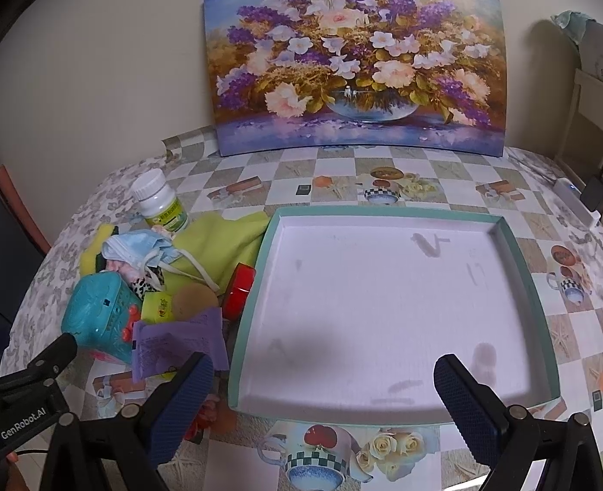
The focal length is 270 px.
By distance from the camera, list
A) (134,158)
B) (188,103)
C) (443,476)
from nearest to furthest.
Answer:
1. (443,476)
2. (188,103)
3. (134,158)

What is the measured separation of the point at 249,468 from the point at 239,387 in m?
0.073

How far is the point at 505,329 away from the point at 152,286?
375 mm

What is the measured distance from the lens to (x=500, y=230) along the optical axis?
0.881 feet

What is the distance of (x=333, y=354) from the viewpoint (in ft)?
0.719

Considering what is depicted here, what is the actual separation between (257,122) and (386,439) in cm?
52.9

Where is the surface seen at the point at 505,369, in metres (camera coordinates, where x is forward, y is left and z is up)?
(0.172, -0.189, -0.110)

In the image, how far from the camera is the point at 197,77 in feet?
1.660

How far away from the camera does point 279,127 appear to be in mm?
478

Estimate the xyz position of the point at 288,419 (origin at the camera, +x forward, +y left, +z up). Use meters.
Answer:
(0.184, 0.013, -0.141)

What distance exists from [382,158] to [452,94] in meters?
0.201

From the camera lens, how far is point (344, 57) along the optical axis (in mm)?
390

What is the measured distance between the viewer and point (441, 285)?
247 millimetres

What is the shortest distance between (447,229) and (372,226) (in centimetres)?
9.7

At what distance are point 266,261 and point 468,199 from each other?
30.2 centimetres

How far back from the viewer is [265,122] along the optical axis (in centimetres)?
47.6

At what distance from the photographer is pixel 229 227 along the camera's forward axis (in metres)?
0.295

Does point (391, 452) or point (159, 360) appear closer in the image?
point (391, 452)

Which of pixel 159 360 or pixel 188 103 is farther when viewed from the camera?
pixel 188 103

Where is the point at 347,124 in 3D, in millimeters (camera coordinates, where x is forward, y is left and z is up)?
(456, -81, 228)

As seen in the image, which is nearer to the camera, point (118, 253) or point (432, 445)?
point (432, 445)

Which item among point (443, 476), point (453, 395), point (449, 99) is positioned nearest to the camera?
point (453, 395)

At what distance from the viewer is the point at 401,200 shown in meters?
0.350
